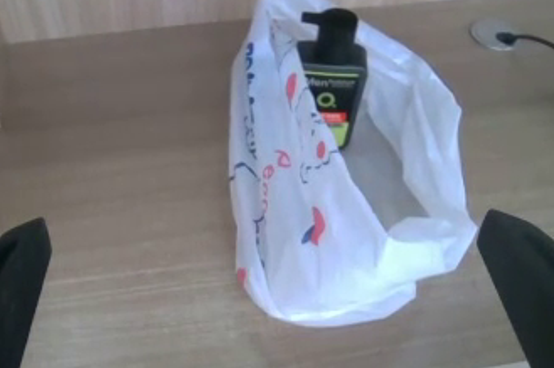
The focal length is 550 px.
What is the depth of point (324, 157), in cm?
35.3
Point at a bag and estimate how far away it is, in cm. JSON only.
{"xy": [347, 236], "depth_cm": 32.5}
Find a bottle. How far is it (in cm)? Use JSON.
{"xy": [332, 56], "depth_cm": 44.4}
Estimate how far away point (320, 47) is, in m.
0.443
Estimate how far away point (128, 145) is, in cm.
53.9
